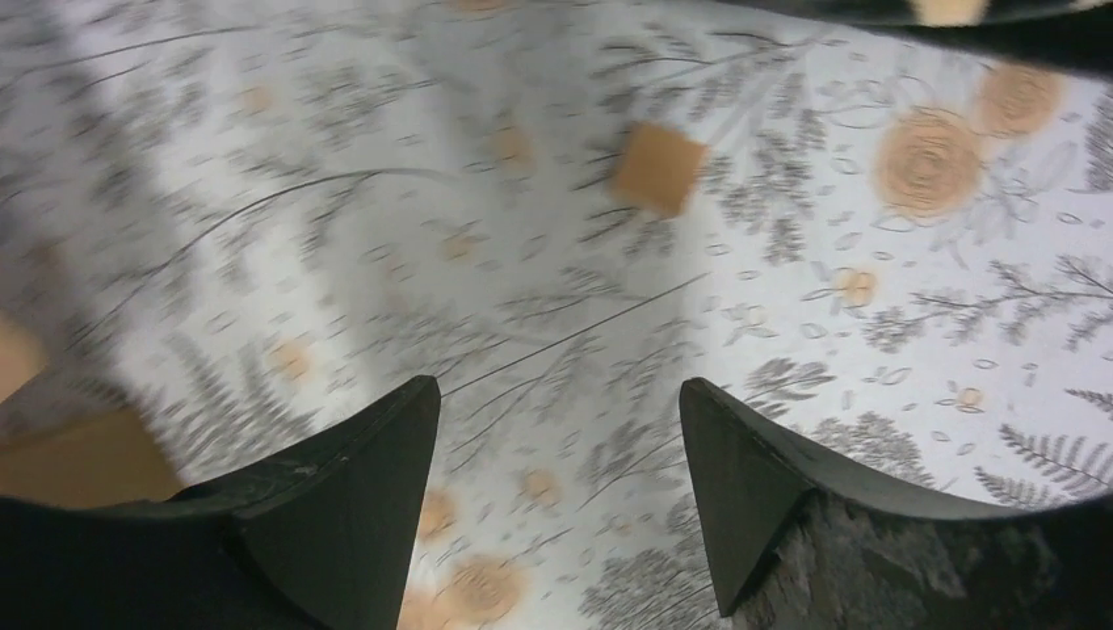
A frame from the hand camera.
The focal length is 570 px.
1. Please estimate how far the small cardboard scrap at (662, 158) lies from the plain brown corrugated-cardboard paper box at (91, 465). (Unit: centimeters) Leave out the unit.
22.4
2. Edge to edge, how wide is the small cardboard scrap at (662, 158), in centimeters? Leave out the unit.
2.9
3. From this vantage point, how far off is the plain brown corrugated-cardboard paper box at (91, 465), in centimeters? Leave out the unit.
19.2
